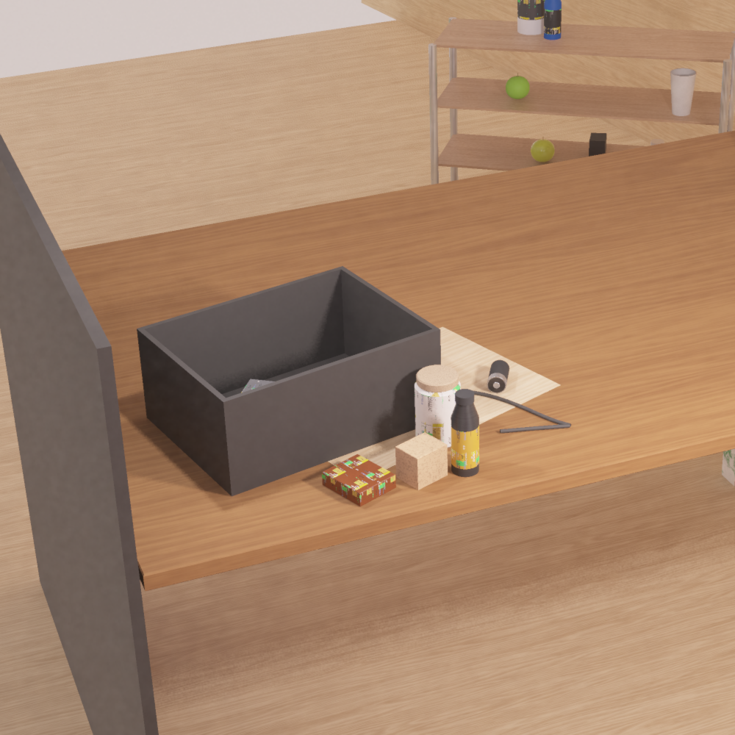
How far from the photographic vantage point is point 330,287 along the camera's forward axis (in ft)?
9.65

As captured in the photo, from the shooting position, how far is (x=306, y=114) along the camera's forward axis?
21.069ft

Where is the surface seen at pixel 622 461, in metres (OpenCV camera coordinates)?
(0.407, 0.150, 2.679)

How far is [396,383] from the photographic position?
272.1cm

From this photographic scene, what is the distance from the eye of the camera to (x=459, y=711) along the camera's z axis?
3.37m

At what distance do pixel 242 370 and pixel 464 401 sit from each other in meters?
0.48

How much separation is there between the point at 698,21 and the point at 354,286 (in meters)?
3.10

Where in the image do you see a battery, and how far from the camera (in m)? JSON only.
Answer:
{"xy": [497, 376], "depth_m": 2.864}

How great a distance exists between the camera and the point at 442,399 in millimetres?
2675

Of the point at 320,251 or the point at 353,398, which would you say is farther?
the point at 320,251

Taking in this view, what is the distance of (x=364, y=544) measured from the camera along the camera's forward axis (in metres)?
3.90

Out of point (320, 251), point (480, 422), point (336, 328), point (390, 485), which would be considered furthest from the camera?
point (320, 251)

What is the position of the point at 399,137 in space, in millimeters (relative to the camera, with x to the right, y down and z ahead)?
(117, -843, 6171)

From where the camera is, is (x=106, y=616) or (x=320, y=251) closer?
(x=106, y=616)

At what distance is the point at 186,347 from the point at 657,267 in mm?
1003

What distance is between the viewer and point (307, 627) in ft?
11.91

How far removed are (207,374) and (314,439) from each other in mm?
293

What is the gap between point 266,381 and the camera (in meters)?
2.87
